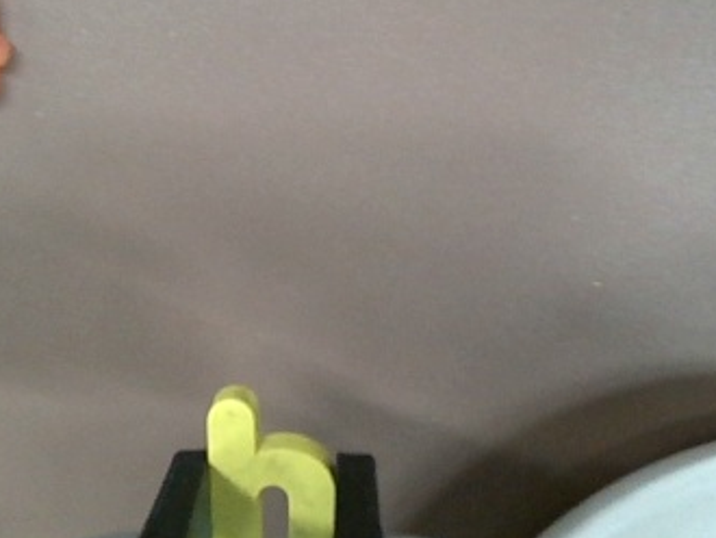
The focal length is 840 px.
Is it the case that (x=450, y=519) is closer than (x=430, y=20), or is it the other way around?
(x=430, y=20)

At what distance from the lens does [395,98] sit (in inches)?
7.66

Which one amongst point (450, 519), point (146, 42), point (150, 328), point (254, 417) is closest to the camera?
point (254, 417)

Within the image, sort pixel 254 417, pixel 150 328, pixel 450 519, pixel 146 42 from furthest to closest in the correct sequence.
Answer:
pixel 450 519
pixel 150 328
pixel 146 42
pixel 254 417

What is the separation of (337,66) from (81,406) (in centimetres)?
10.6

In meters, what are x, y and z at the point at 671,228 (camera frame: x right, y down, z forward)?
(0.078, -0.010, 0.210)

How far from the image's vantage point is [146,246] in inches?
7.89

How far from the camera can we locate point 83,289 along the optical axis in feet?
0.664

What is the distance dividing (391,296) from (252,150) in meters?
0.050

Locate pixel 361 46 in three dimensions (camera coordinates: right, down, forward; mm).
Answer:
(1, -51, 190)

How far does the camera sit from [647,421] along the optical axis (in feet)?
0.740

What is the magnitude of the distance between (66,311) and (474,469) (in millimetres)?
112

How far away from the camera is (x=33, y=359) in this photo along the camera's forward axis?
206 mm

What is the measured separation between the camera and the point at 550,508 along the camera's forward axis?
23.1cm

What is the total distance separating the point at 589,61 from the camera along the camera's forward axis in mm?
196

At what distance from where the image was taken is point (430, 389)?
0.714 feet

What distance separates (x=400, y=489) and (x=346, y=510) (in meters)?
0.089

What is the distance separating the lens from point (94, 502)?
22.0 centimetres

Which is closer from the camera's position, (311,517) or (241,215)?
(311,517)

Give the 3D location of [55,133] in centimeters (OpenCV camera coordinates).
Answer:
(-7.0, -3.1, 19.0)

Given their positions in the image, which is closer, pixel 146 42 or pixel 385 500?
pixel 146 42

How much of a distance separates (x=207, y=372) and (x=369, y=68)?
0.278 feet

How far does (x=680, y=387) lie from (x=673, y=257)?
0.117 feet
